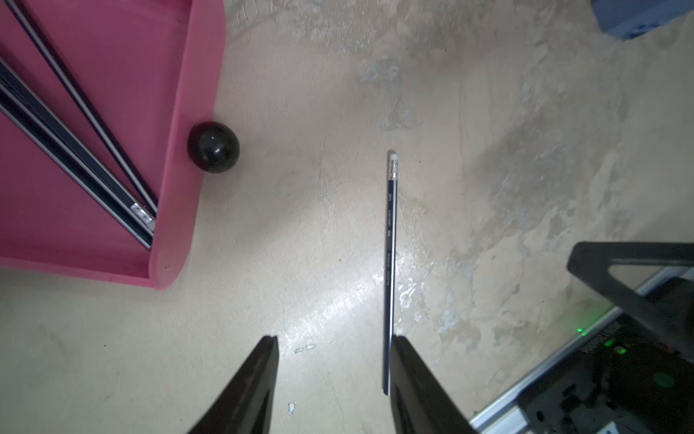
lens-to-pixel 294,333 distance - 19.4cm.
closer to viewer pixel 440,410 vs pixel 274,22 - Pixel 440,410.
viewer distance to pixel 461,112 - 19.7cm.
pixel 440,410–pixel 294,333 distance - 15.3cm.
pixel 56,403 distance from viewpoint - 17.8cm.
